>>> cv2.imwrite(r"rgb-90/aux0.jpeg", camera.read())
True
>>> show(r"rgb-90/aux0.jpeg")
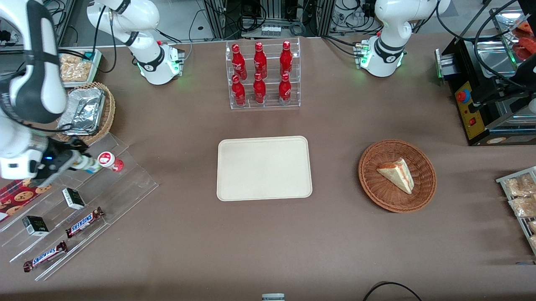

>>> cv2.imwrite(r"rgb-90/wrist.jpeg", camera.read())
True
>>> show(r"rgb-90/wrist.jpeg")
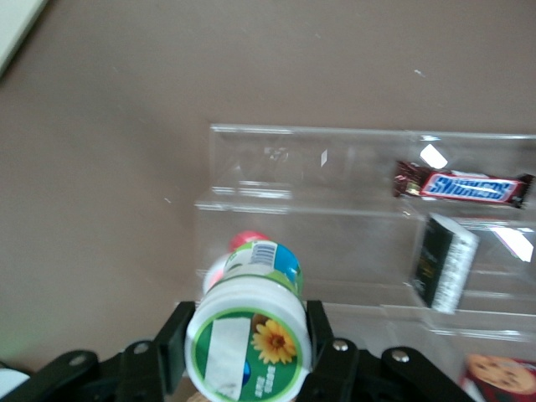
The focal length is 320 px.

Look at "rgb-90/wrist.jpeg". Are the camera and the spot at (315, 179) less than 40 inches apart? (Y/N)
Y
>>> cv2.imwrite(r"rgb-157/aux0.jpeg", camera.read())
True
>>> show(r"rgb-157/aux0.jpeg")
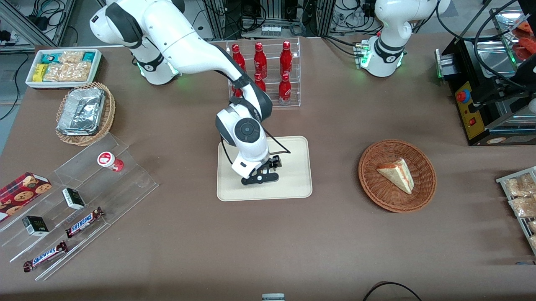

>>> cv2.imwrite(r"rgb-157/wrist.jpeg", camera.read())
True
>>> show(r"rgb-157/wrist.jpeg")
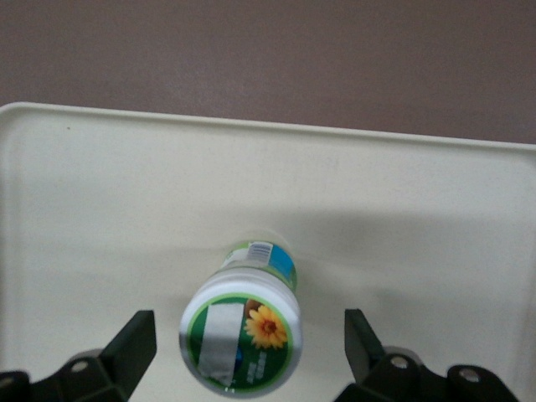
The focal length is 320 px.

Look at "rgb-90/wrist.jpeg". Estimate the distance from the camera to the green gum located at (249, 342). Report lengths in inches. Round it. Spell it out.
five inches
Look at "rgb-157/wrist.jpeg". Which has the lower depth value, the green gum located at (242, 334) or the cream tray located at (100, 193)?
the green gum
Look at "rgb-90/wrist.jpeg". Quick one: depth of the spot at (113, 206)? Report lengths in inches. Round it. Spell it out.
seventeen inches
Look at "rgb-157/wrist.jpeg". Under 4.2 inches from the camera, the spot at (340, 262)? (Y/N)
N
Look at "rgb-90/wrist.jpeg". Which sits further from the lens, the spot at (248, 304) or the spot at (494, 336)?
the spot at (494, 336)
